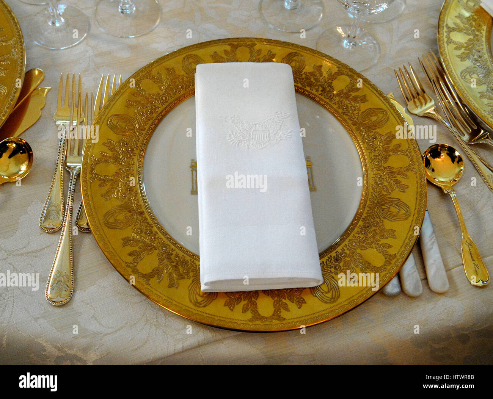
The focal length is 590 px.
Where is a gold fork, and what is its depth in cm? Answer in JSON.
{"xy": [65, 247], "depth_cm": 50.1}
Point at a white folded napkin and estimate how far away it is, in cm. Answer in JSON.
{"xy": [252, 180], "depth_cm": 49.0}
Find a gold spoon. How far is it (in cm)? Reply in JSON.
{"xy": [445, 178], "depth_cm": 55.1}
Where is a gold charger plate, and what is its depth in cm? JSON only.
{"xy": [180, 264], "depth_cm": 48.1}
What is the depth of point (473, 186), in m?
0.556
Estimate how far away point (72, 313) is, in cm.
48.3
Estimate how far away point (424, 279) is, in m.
0.512
